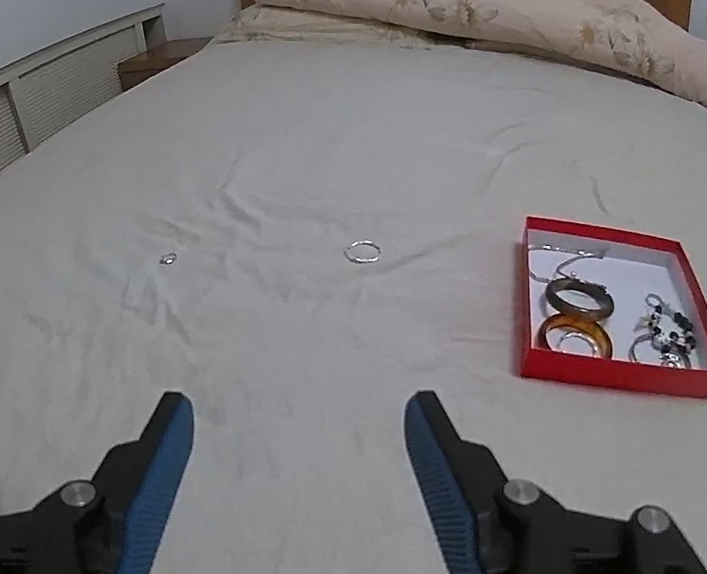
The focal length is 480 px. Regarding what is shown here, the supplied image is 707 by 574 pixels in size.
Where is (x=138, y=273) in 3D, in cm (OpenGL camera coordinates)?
(-24.4, 1.5, -50.1)

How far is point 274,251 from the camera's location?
527 millimetres

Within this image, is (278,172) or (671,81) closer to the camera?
(278,172)

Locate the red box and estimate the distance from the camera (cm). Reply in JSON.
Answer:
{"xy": [620, 298], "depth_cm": 45.5}

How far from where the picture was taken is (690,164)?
2.412 feet

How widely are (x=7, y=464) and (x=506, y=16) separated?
1.45 metres

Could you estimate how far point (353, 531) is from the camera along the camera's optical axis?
0.29m

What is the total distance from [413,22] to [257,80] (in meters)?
0.55

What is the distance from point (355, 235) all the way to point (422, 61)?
2.770 ft

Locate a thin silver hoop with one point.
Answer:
(363,251)

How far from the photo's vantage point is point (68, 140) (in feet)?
2.85

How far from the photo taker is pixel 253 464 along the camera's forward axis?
1.081 feet

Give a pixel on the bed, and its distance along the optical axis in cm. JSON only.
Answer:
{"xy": [307, 143], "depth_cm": 75.2}

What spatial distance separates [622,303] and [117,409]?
1.649ft

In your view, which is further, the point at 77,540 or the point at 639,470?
the point at 639,470

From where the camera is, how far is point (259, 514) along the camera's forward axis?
0.30 m

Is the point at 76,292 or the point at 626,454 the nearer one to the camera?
the point at 626,454

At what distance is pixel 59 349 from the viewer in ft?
1.35

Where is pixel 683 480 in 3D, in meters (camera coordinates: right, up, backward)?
(0.274, -0.156, -0.296)

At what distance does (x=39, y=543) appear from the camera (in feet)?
0.18
